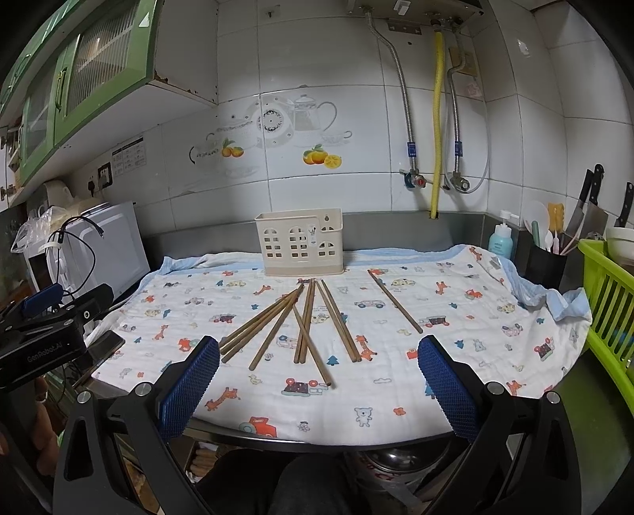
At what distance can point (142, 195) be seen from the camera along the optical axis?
2.097 feet

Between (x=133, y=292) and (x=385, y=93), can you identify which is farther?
(x=133, y=292)

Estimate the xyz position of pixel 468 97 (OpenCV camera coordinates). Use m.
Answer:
(0.443, -0.499, 0.470)

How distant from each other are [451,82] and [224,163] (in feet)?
2.238

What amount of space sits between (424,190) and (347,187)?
0.728 feet

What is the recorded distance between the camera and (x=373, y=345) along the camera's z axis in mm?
344

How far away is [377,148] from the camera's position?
22.61 inches

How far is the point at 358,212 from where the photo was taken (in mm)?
646

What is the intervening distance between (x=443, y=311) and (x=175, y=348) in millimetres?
478

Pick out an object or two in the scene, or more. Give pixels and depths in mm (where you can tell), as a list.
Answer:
- green basket [606, 308]
- blue bottle [500, 237]: 475 mm

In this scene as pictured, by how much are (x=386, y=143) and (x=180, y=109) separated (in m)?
0.564

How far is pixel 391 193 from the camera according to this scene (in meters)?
0.624

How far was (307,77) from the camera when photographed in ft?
1.627

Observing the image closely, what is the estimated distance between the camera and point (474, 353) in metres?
0.290

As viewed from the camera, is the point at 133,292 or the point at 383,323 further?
the point at 133,292

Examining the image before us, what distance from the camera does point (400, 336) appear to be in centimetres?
35.3

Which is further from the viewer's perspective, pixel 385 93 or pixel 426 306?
pixel 385 93

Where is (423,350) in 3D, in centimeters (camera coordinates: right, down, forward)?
(5.0, 3.8, 10.2)
